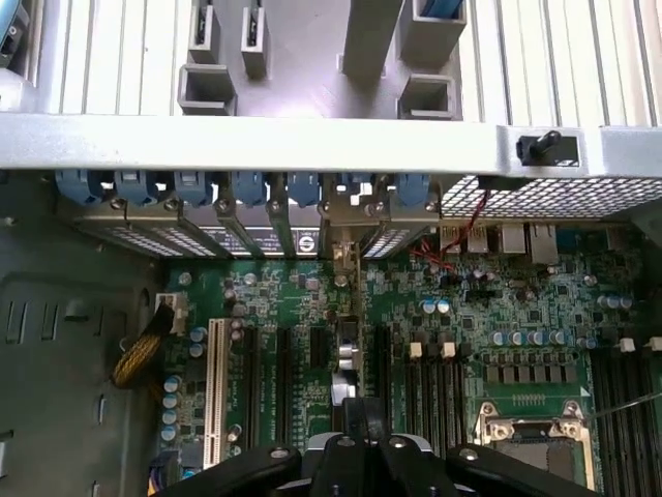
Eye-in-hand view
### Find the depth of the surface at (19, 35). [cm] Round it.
29 cm

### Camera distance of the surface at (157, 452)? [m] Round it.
0.24 m

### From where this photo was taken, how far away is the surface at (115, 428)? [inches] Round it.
8 in

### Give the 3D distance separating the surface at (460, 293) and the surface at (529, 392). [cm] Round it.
8 cm

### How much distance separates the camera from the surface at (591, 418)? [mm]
253 mm

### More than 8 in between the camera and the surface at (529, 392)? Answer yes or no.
yes

